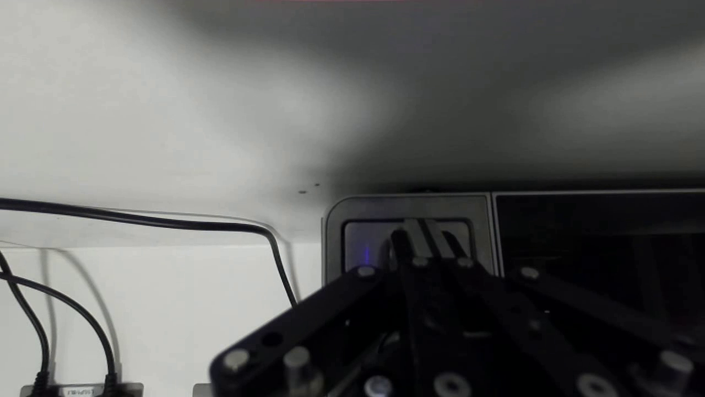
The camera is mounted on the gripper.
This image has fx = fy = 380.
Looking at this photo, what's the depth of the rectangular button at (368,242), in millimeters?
174mm
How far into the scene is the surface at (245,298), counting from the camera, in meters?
0.472m
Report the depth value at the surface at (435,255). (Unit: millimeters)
135mm
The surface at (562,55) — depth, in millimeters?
98mm
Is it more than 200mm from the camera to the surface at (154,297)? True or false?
true
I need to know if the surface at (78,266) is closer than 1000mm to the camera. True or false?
true
